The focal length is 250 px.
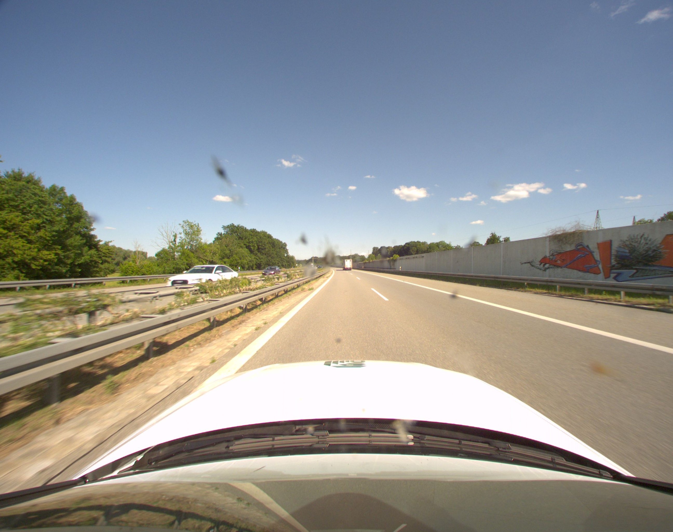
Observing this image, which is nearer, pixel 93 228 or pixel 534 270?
pixel 534 270

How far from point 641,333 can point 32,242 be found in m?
43.0

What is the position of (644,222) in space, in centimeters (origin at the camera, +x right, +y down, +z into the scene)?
(1228, -167, 1018)

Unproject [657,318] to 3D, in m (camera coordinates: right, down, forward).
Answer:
(8.15, 1.38, 6.48)

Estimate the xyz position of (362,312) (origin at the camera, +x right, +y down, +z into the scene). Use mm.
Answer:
(688, 1551, 8282)

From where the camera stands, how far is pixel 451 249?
87.7 feet

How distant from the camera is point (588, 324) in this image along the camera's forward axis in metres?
6.05

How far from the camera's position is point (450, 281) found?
2136cm

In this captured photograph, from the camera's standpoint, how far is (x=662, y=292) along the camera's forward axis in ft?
25.6

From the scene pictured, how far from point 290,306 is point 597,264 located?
567 inches

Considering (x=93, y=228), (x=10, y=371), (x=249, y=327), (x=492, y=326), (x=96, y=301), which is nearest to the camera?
(x=10, y=371)

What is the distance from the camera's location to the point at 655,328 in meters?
5.57

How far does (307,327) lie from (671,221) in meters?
14.1

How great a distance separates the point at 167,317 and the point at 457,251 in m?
26.0

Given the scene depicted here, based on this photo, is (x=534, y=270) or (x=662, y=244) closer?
(x=662, y=244)

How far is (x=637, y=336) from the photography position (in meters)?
5.06

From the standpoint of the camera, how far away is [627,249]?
1082cm

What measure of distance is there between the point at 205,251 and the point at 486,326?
71.6 m

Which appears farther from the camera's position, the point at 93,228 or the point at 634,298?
the point at 93,228

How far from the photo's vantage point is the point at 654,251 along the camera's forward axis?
996 cm

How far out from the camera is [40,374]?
2.29 meters

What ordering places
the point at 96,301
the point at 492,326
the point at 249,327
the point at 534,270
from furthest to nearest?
1. the point at 534,270
2. the point at 249,327
3. the point at 492,326
4. the point at 96,301

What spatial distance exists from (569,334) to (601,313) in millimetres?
3448
